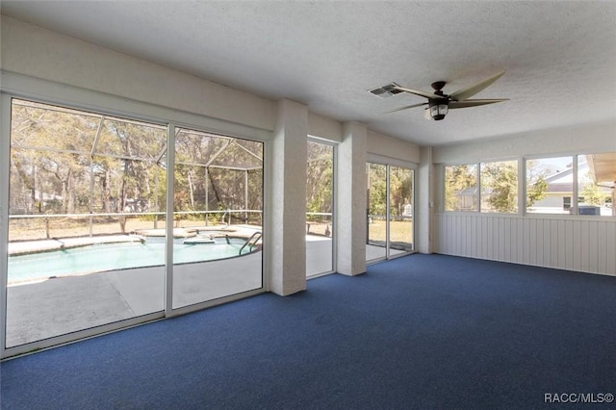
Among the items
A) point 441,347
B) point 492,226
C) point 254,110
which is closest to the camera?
point 441,347

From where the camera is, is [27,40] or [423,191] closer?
[27,40]

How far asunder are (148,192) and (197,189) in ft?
2.01

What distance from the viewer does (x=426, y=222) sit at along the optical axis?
22.6ft

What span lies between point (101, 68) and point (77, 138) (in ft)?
4.38

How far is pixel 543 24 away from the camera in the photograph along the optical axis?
2188mm

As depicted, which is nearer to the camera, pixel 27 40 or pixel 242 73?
pixel 27 40

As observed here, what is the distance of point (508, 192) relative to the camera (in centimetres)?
614

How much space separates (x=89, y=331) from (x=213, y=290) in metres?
1.48

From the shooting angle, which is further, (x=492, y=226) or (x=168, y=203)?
(x=492, y=226)

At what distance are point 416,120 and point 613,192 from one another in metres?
3.71

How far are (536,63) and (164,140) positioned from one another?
3.94 m

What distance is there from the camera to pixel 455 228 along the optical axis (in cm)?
682

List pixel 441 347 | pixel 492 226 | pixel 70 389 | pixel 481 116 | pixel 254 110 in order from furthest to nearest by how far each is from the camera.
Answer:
pixel 492 226, pixel 481 116, pixel 254 110, pixel 441 347, pixel 70 389

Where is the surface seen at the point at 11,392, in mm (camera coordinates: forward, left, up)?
(1924, 1954, -1232)

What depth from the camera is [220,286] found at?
4.16m

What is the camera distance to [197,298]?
12.1 feet

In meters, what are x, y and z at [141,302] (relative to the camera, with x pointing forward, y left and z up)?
(3.56, 2.02, -1.19)

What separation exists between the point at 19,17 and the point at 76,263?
385cm

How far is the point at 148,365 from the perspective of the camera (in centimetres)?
227

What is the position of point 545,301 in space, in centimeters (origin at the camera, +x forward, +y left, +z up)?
(370, -300, -122)

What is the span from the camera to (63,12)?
2.13 m

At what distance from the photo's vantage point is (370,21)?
7.18 feet
